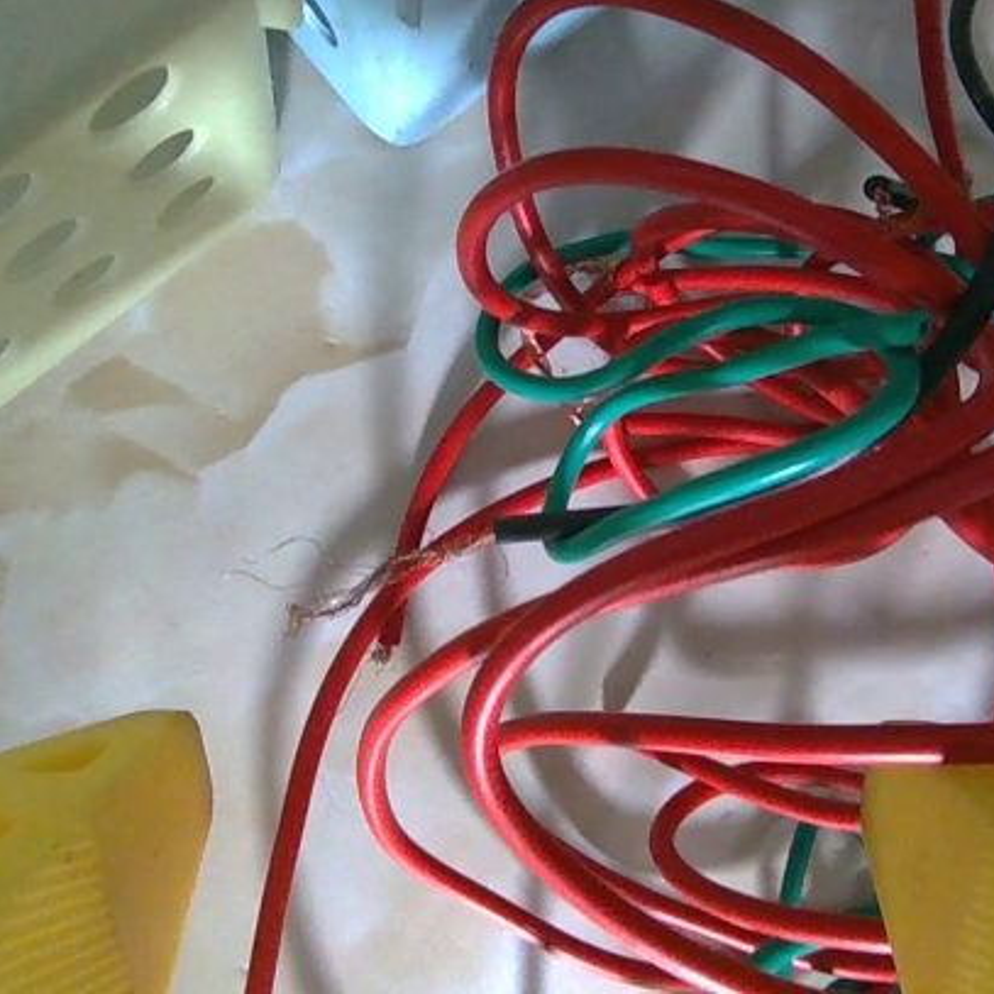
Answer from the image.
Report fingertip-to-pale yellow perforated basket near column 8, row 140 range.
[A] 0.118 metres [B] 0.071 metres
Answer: B
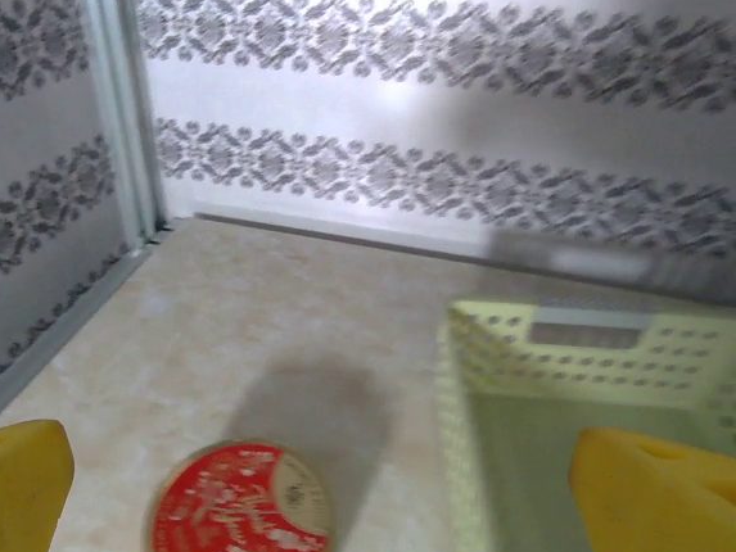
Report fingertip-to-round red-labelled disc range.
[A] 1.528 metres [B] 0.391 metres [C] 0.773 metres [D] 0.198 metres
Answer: D
